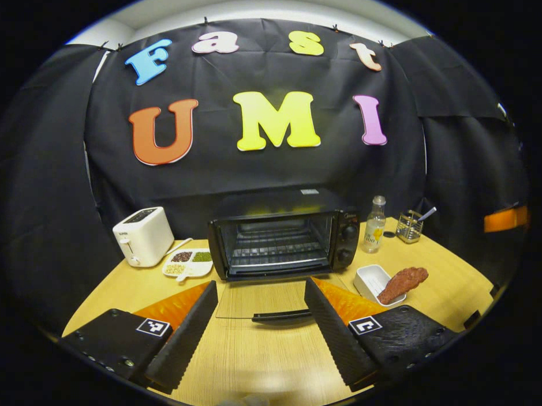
### Pixel (370, 108) vs the small bottle at (374, 224): is the first one farther from the camera? Return JSON.
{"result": true}

### Which sits closer to the camera, pixel (216, 130) or the white dish at (372, 281), in this frame? Return JSON.
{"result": "white dish at (372, 281)"}

### Distance of the white toaster at (144, 236) relative to the black oven at (284, 240)? [mm] Return JSON.
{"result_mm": 416}

